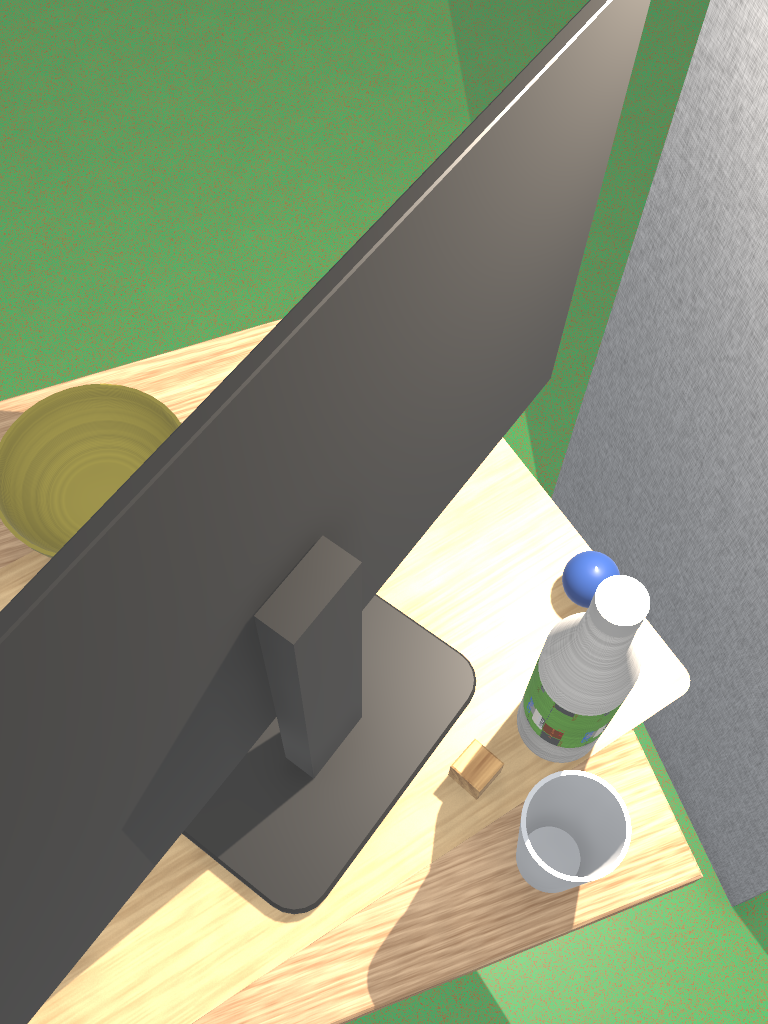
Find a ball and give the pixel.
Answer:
(586, 575)

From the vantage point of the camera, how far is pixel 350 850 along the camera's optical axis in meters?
0.79

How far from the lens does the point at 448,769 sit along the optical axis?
82.2 centimetres

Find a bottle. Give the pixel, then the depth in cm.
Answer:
(584, 673), 68.5 cm

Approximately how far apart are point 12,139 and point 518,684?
1505 mm

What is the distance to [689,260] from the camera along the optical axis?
3.331ft

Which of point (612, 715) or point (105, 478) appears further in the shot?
point (105, 478)

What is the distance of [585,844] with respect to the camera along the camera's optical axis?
781 mm

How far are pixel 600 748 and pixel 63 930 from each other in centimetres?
39.5

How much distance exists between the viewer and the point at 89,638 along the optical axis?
42.8 centimetres

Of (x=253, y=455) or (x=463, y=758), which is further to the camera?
(x=463, y=758)

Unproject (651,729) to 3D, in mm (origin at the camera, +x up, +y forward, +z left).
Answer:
(-278, 1490, -342)

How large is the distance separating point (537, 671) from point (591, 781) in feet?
0.25

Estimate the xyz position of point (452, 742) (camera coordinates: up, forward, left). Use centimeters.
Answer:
(-16.5, 83.1, -4.9)

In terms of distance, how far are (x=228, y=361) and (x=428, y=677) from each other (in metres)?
0.32

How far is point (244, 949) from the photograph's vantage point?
0.77 metres

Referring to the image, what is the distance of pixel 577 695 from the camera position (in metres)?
0.70

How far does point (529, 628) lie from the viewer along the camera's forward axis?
871mm
